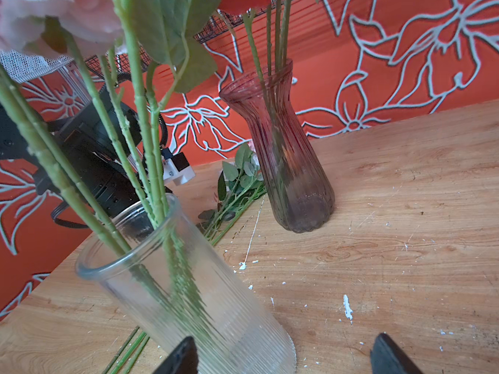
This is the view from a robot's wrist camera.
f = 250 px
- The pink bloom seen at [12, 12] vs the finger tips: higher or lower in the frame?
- Higher.
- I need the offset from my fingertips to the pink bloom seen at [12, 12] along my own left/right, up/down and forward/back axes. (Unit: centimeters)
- 10.7 centimetres left, 10.7 centimetres up and 5.9 centimetres forward.
